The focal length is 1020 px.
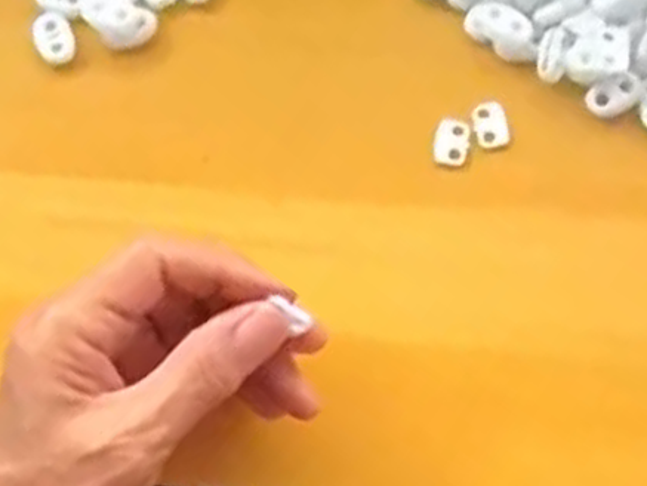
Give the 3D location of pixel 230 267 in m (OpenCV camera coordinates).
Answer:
(-0.029, 0.008, 0.321)

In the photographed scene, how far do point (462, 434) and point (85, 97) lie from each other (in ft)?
0.661

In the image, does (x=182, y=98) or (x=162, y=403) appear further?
(x=182, y=98)

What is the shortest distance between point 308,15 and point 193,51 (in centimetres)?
5.0

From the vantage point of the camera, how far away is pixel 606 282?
39.6 cm

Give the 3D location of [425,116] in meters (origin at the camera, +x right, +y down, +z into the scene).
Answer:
(0.040, -0.050, 0.404)

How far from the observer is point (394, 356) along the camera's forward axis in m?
0.396

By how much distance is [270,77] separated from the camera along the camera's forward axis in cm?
41.2

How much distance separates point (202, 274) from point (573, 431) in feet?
0.542

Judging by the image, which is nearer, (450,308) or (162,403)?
(162,403)

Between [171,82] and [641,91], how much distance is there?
18.7 centimetres

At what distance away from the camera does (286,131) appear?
1.333ft

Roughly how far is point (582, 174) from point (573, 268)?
38 millimetres

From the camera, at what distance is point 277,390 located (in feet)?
1.117

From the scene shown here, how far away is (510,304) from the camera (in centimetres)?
39.7

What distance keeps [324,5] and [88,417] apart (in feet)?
0.668

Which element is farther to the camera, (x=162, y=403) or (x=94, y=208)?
(x=94, y=208)

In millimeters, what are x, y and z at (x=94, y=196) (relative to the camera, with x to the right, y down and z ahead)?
(-91, -18, 406)

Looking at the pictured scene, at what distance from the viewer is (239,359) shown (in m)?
0.321

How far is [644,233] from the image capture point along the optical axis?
397 millimetres

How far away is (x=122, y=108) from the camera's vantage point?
0.413 metres
